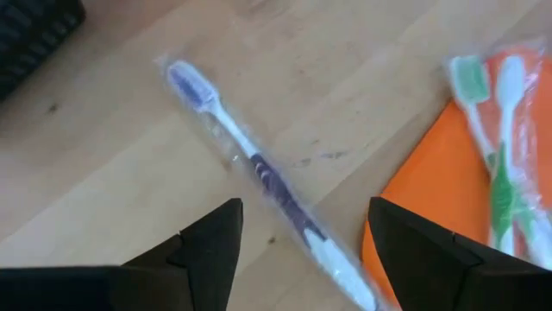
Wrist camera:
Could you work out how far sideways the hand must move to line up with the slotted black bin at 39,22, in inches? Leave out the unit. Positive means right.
-4.5

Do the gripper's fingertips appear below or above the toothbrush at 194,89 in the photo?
below

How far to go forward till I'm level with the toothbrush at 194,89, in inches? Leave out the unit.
2.3

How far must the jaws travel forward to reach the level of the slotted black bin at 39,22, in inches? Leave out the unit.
1.4

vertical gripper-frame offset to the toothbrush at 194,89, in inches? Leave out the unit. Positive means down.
-1.5

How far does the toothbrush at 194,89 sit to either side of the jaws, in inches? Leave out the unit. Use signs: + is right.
-2.2

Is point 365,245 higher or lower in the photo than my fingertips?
lower

